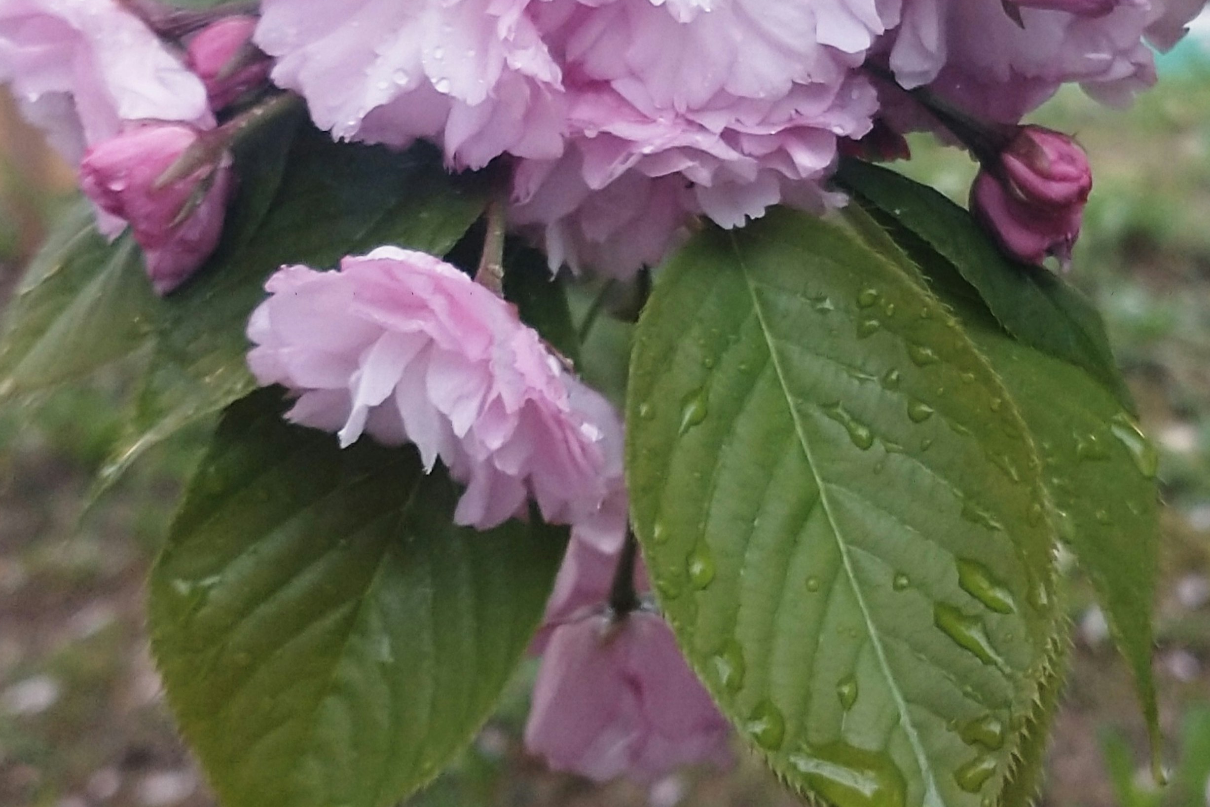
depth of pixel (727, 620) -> 34.8 cm
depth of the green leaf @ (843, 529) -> 35.7 cm
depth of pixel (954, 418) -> 35.4 cm
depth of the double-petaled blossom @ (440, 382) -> 36.0 cm
